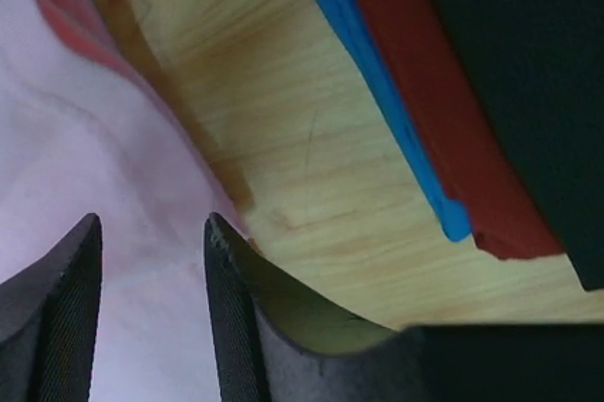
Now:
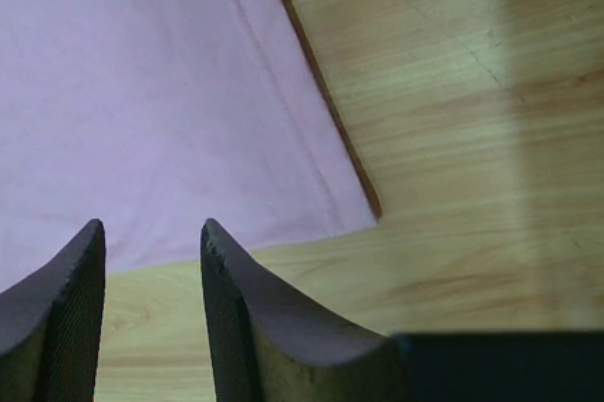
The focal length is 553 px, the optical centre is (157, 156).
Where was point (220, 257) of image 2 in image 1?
on the gripper
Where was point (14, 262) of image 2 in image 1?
out of view
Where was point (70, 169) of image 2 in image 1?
out of view
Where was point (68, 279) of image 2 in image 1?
on the gripper
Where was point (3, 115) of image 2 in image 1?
out of view
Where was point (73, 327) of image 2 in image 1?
on the gripper
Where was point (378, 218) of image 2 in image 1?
out of view
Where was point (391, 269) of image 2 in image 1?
out of view
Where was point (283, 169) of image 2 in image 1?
out of view
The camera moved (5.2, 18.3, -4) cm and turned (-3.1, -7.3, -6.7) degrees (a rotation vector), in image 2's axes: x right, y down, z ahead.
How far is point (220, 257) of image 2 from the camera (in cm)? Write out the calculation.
Same point in image 1: it moves with the camera, so can't triangulate
Depth by eye ~ 11.3 cm
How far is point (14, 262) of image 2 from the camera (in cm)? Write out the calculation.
Same point in image 1: out of view, so can't triangulate
Depth by eye ~ 37.6 cm
